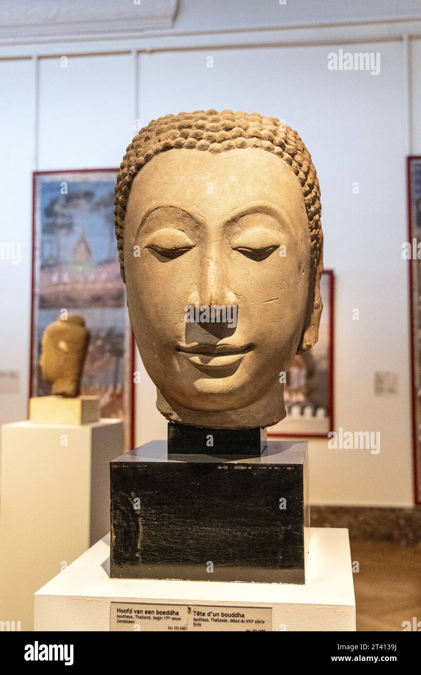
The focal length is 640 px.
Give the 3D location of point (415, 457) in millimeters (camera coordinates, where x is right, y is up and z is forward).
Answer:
(1869, -1093, 5848)

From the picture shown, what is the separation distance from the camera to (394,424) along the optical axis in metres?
5.92

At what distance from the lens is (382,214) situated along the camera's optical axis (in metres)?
5.95

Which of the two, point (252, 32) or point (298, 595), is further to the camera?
point (252, 32)

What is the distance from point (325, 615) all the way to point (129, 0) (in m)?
5.61

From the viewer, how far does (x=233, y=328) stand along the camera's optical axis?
2.24 meters

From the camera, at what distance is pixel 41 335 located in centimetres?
638

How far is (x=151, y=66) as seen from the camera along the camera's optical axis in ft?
20.0

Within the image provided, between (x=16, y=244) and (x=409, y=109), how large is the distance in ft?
13.1

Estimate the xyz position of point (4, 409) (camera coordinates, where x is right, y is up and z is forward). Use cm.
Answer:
(-205, -71, 638)

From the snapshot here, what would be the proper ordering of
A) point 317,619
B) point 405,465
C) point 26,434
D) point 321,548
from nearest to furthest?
point 317,619 → point 321,548 → point 26,434 → point 405,465

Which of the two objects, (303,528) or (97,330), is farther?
(97,330)

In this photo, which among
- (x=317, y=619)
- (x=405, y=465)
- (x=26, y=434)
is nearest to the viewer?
(x=317, y=619)

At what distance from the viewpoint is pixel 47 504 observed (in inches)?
171

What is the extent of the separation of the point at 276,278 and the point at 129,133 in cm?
440

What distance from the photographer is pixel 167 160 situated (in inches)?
93.0

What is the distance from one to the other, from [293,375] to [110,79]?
3342 millimetres

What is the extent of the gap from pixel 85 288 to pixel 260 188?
4.37 metres

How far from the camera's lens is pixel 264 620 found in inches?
80.7

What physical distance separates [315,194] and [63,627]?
6.03 feet

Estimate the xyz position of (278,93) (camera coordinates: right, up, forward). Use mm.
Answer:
(629, 2245, 5902)

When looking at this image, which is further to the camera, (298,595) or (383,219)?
(383,219)

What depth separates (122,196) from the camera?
256 cm
